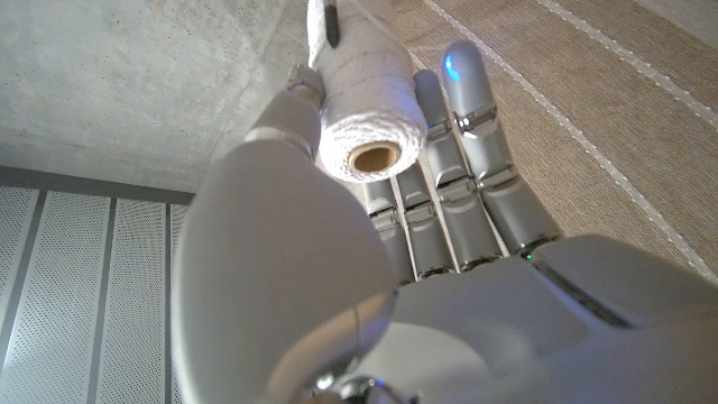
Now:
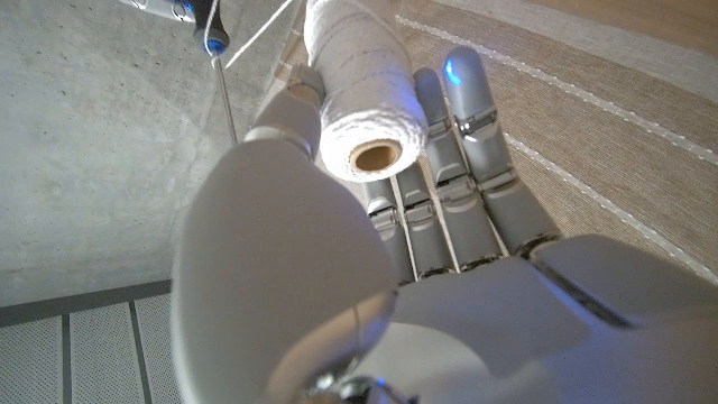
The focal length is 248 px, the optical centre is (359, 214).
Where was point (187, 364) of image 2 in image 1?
on the gripper
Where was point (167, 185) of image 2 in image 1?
[217, 105]
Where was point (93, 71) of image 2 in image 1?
out of view
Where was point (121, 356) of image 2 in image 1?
[152, 249]
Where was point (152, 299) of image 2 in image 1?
[184, 207]
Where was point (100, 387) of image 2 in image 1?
[131, 269]
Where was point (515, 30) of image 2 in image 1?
[648, 22]
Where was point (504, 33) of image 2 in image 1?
[632, 22]
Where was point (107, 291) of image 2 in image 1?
[149, 188]
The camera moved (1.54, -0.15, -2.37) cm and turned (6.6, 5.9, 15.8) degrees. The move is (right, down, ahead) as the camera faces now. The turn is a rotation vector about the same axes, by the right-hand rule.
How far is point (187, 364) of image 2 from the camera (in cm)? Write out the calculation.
In image 1: it moves with the camera, so can't triangulate
Depth by eye ≈ 4.2 cm
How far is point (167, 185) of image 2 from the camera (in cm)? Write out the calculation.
In image 1: (217, 105)
Lens distortion: small, but non-square pixels can throw off triangulation
Depth by eye ≈ 97.3 cm
